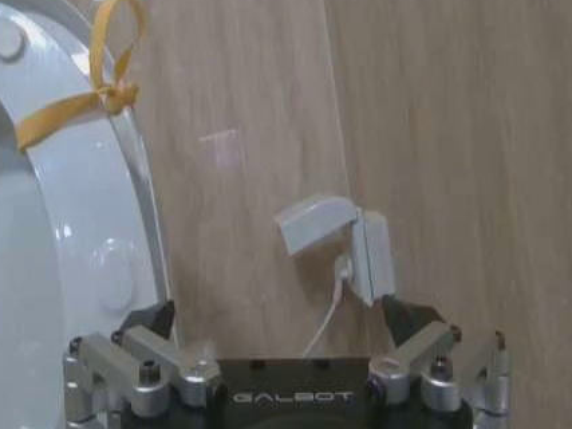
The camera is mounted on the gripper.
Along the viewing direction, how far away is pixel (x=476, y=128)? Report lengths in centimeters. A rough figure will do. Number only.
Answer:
41
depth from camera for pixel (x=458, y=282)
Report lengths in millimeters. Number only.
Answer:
486
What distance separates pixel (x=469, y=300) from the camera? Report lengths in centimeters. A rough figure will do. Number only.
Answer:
47
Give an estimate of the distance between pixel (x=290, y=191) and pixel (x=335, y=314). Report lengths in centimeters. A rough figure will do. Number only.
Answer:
16
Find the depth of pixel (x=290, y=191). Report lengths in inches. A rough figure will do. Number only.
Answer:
27
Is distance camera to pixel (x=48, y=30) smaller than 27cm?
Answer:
No.
